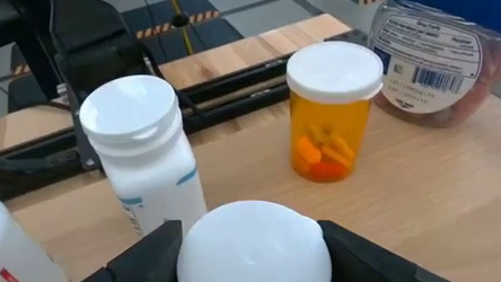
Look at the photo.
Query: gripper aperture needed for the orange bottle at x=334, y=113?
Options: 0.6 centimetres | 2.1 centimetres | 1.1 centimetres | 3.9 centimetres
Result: 3.9 centimetres
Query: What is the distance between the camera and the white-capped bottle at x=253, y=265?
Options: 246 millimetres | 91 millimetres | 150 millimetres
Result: 91 millimetres
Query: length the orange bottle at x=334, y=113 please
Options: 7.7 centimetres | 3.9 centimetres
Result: 7.7 centimetres
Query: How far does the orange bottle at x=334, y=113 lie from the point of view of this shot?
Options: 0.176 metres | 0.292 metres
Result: 0.176 metres
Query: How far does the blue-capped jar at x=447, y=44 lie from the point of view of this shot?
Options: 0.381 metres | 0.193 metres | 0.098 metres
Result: 0.193 metres
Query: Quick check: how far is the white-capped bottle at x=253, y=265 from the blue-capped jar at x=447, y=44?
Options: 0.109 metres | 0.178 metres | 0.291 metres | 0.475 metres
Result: 0.178 metres
